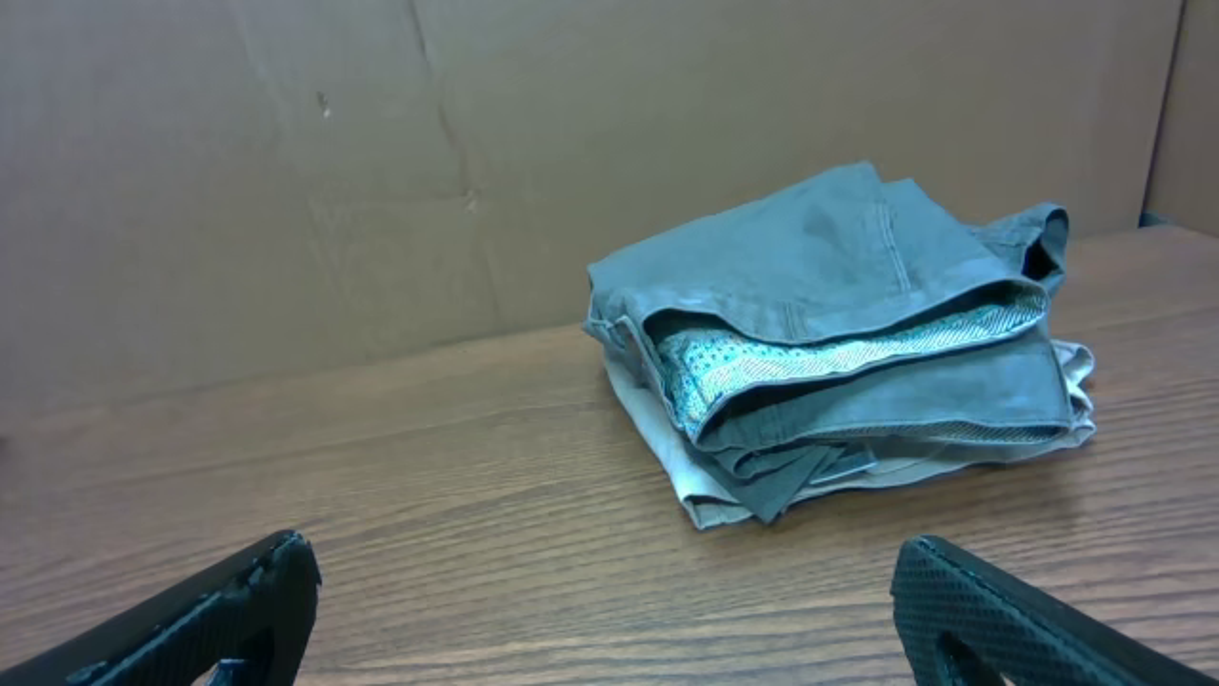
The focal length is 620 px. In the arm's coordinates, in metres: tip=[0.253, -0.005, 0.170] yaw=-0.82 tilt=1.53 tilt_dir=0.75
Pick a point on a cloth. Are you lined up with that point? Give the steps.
Cloth: at (899, 464)
Spot straight below the gripper: below the picture
Error right in the picture ≈ 0.134 m
Error up in the picture ≈ 0.199 m
Picture right, in the arm's axes = (cos(yaw), sin(yaw)) = (cos(-0.82), sin(-0.82)) = (0.682, -0.731)
Picture up, in the arm's axes = (-sin(yaw), cos(yaw)) = (0.731, 0.682)
Move = error right × picture right + error up × picture up = 0.134 × (0.682, -0.731) + 0.199 × (0.731, 0.682) = (0.237, 0.038) m
Target = tip + move = (0.253, -0.005) + (0.237, 0.038) = (0.490, 0.033) m
Length of the move = √(0.237² + 0.038²) = 0.240 m
Lined up (within 0.02 m)? 0.240 ≥ 0.02, so no
